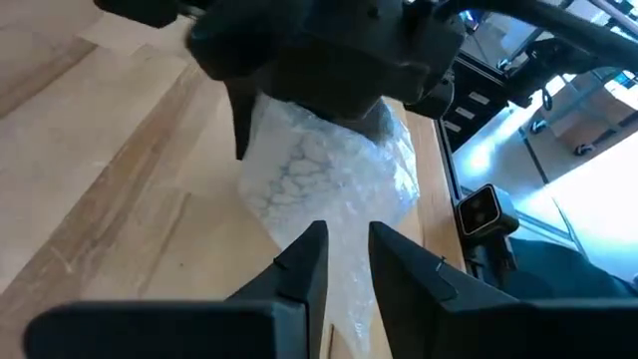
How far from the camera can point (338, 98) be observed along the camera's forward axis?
123 mm

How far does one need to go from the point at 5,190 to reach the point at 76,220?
0.134ft

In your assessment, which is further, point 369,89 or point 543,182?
point 543,182

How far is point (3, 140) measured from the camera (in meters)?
0.20

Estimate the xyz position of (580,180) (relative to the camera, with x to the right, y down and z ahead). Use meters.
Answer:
(2.268, -0.010, 2.794)

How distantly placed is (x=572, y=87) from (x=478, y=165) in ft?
4.85

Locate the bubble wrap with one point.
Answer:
[348, 215]

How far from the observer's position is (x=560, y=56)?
595mm

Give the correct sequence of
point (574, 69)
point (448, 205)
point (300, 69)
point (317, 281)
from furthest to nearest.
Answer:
1. point (574, 69)
2. point (448, 205)
3. point (300, 69)
4. point (317, 281)

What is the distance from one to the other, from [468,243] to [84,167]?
0.34 metres

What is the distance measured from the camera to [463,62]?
64.4 centimetres

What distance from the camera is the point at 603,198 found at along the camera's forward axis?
2.74 meters

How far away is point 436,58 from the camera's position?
11.5 cm

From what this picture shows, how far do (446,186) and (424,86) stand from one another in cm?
28.9

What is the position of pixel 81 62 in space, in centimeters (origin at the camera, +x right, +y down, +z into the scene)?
(-20.2, -10.1, 26.8)

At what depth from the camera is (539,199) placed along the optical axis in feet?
7.49

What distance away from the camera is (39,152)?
0.21 m

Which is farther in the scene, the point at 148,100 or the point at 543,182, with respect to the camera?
the point at 543,182
